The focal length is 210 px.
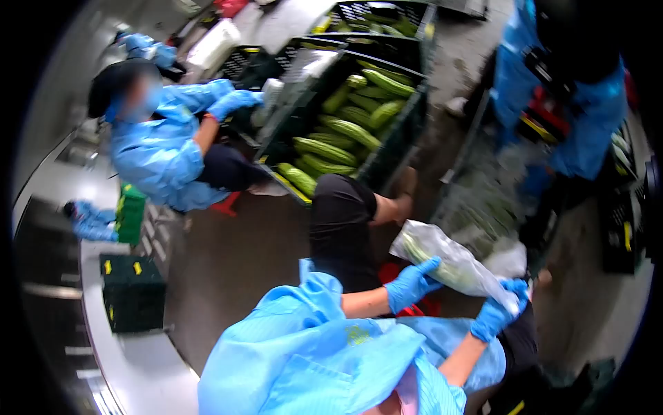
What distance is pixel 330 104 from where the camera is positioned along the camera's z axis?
825 mm

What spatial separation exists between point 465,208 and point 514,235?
0.219 meters

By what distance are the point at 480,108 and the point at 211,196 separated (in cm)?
98.8

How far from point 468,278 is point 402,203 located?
360mm

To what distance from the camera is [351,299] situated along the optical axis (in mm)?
398

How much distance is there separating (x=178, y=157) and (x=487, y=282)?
89.5 centimetres

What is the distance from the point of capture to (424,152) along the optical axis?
861 mm

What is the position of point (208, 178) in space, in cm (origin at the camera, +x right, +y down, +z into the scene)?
(-42.9, -10.6, 61.4)

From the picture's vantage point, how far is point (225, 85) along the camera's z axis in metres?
0.740

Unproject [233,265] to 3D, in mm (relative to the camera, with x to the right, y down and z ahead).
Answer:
(-712, 384, 1322)

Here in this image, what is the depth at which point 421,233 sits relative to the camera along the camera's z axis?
1.611ft

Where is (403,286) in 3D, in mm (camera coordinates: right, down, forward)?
(139, 158, 407)

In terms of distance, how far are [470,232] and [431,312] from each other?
31.3 centimetres

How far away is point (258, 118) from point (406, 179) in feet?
2.495

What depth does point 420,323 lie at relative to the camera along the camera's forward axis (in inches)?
16.01

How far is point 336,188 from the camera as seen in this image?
464 millimetres

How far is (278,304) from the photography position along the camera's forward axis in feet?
0.962

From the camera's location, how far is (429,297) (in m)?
0.688
